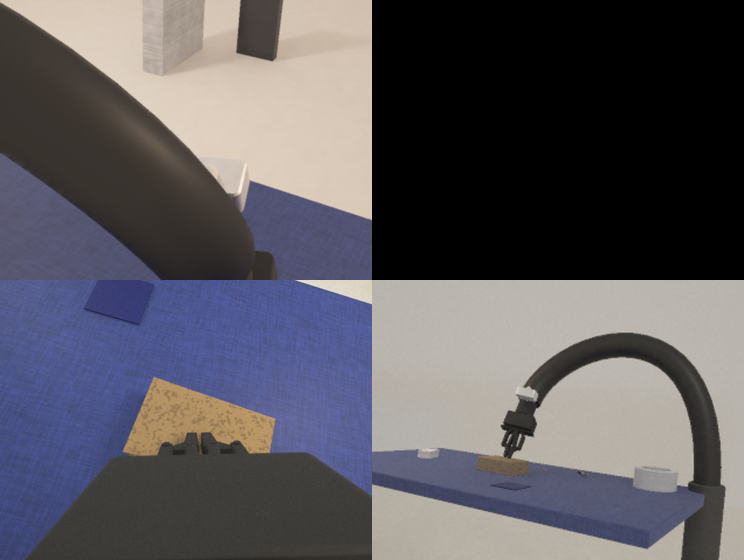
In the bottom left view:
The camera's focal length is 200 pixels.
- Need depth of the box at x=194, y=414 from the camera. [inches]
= 6.6
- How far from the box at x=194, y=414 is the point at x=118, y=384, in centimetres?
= 9.2
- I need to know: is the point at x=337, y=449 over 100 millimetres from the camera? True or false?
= true
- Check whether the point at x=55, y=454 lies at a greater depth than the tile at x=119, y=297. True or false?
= false
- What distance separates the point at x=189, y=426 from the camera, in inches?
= 6.4
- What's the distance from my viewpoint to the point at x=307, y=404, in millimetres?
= 222
